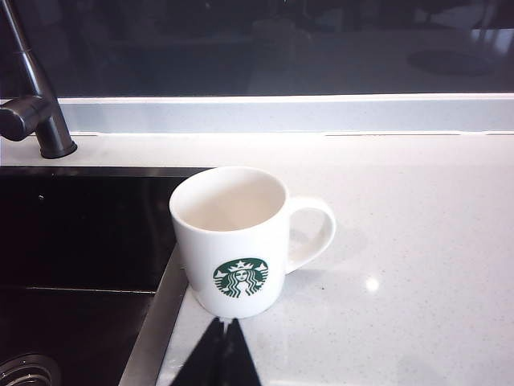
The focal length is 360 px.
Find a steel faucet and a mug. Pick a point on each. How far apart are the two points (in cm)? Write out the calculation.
Steel faucet: at (27, 114), depth ≈ 44.5 cm
Mug: at (230, 211), depth ≈ 30.9 cm
Difference across the image ≈ 28.0 cm
Depth difference = 44.5 - 30.9 = 13.6 cm
Total distance = √(difference across the image² + depth difference²) = √(28.0² + 13.6²) = 31.1 cm
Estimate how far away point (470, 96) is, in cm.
50.9
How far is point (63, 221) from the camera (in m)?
0.480
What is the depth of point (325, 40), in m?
0.499
